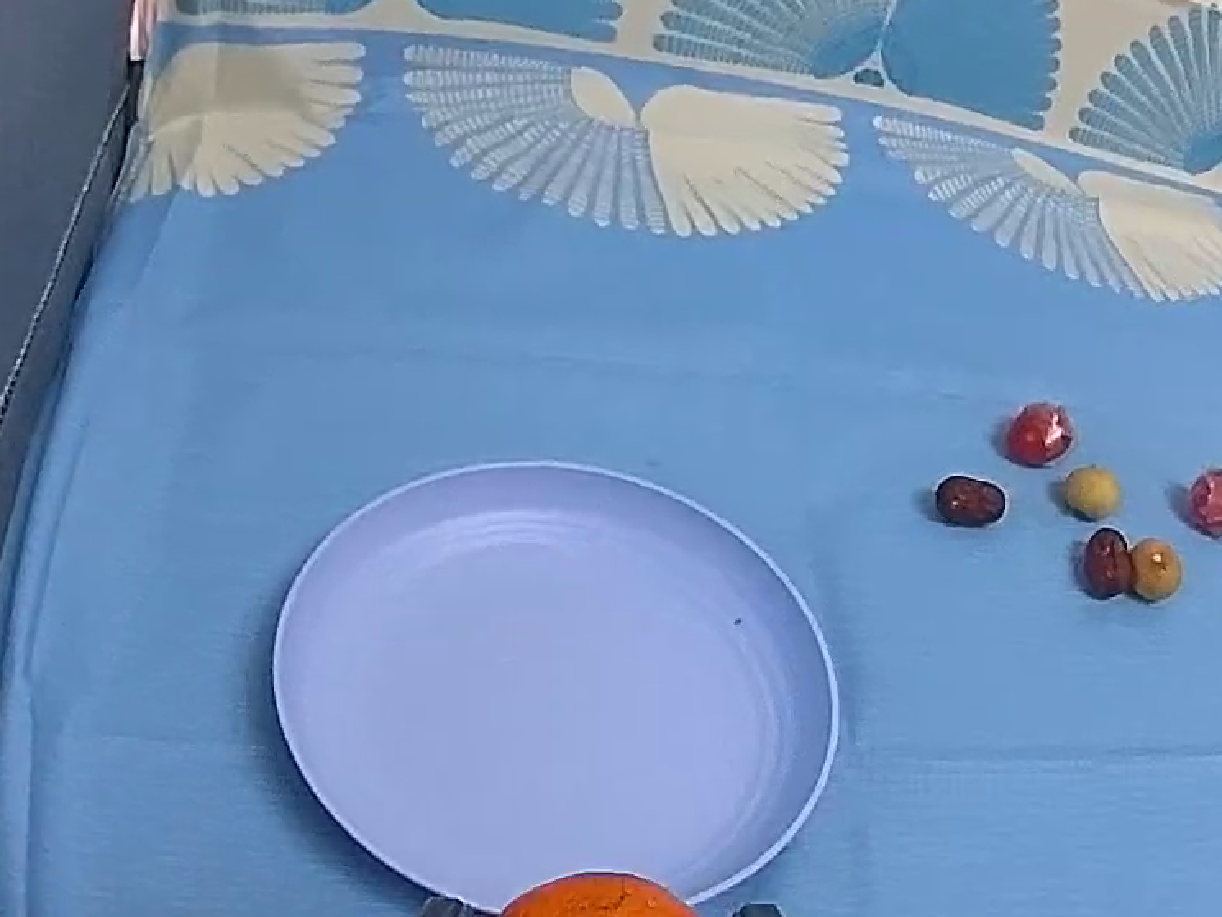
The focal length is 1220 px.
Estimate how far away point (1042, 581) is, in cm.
52.5
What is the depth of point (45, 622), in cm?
41.0
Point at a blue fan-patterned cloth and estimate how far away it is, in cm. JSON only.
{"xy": [768, 238], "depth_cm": 65.0}
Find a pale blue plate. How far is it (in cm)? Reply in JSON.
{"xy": [530, 675], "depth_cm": 44.4}
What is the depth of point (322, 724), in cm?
40.8
